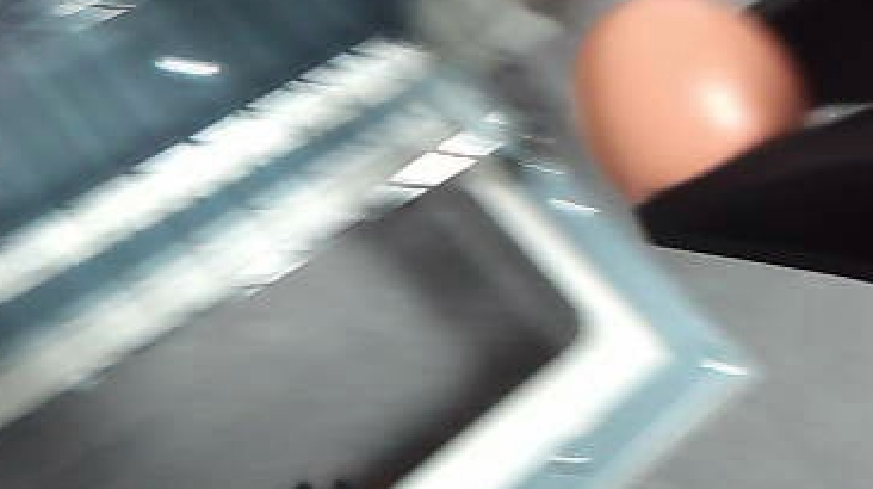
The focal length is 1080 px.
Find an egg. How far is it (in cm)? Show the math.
Position in the image: (685, 82)
Endpoints: (581, 127), (774, 34)
Apparent size = √((774 − 581)² + (127 − 34)²) = 214 px
Real size ≈ 3.7 cm
Distance from the camera = focal length × real size ÷ apparent size = 1080 × 3.7 ÷ 214 = 18.7 cm
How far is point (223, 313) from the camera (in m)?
0.401
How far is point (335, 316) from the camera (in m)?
0.411
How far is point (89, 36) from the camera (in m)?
0.420
